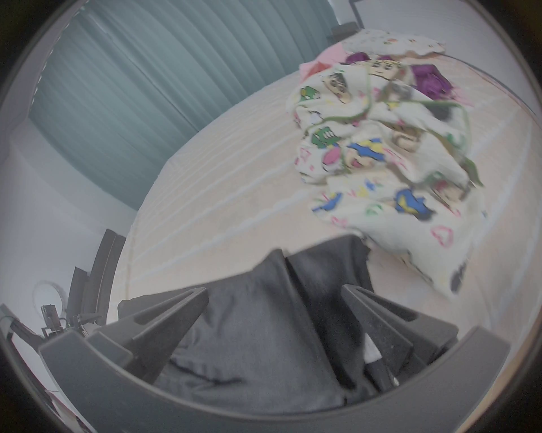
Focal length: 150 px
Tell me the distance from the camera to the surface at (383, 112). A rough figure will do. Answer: approx. 98 millimetres
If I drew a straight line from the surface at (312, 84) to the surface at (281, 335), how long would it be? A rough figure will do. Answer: approx. 314 millimetres
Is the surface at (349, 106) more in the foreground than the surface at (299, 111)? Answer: yes
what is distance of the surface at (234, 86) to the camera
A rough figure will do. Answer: approx. 1001 millimetres
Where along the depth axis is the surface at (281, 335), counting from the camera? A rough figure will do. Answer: approx. 109 millimetres
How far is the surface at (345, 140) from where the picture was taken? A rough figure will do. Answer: approx. 146 millimetres
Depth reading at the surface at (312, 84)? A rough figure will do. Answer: approx. 167 millimetres
